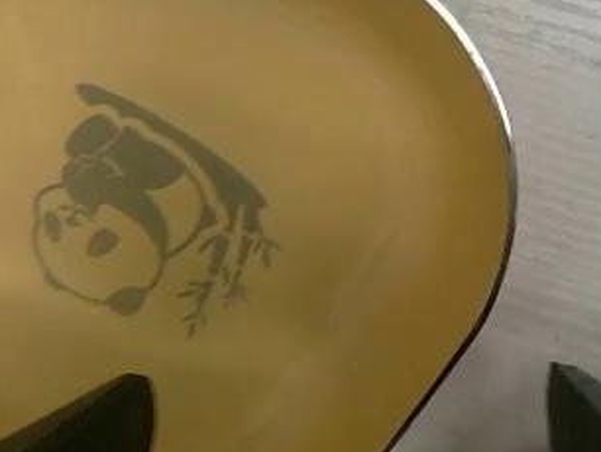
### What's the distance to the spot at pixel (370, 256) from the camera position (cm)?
Approximately 17.1 centimeters.

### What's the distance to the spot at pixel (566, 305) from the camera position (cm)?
Approximately 16.5 centimeters.

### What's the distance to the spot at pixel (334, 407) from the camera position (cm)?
Approximately 17.8 centimeters.

